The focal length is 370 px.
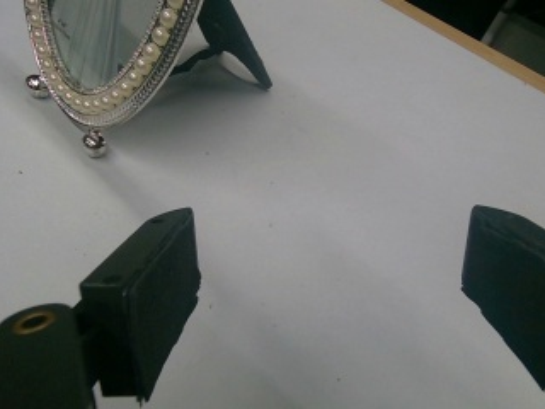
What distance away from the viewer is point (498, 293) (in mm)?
78

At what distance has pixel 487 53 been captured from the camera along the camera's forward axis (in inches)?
16.66

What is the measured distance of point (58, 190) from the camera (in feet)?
0.589

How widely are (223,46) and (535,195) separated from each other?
0.239 m

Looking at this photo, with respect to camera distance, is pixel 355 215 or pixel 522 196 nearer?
pixel 355 215

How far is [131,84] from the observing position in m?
0.165

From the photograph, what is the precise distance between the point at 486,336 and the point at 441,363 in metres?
0.031

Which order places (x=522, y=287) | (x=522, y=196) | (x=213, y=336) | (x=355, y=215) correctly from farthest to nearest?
(x=522, y=196) → (x=355, y=215) → (x=213, y=336) → (x=522, y=287)

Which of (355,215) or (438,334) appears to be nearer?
(438,334)

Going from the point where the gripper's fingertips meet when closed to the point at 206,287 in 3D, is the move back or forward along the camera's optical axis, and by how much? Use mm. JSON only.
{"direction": "forward", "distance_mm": 50}

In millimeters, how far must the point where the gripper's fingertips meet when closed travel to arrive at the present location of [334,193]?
102

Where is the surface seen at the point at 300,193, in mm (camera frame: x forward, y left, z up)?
(206, -16, 6)

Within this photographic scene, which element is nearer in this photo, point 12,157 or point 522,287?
point 522,287

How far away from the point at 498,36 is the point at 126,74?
1751mm

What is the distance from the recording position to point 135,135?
0.210 m

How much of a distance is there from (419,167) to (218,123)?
13.3 cm

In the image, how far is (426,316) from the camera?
0.172m

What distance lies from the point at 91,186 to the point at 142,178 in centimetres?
2.3

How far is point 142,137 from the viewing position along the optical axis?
210 millimetres

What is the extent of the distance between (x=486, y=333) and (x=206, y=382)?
0.434 feet

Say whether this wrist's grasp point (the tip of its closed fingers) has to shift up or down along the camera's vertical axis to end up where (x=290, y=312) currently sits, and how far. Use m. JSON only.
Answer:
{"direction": "down", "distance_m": 0.041}

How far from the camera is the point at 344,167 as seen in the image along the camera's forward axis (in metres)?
0.225

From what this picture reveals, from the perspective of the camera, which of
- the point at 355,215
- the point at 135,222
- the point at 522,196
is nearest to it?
the point at 135,222

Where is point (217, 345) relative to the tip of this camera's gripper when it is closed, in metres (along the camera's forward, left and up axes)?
(0.036, 0.039, -0.049)

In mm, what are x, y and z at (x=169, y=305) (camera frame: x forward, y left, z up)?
(79, 21, -21)

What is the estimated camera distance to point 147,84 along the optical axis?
0.530 feet

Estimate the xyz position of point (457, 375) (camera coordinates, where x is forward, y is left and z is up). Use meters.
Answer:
(0.156, -0.081, -0.075)
